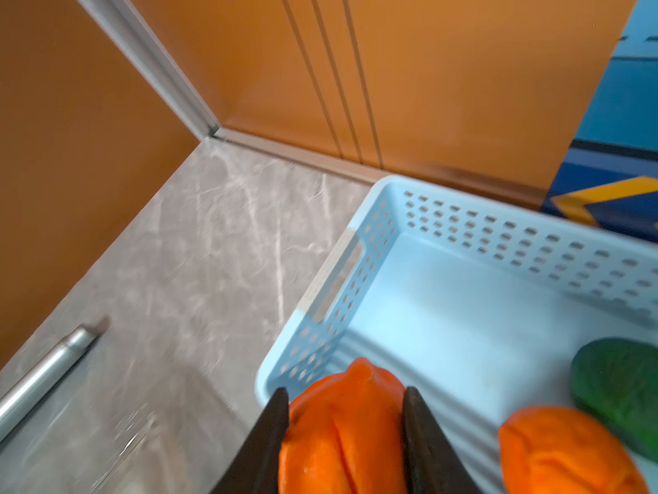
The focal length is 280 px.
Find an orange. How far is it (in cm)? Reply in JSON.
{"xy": [341, 437], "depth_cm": 7.8}
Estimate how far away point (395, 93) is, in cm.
30.1
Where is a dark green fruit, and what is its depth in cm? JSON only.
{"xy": [651, 402], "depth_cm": 16.2}
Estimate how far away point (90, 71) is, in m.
0.43
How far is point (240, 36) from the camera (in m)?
0.35
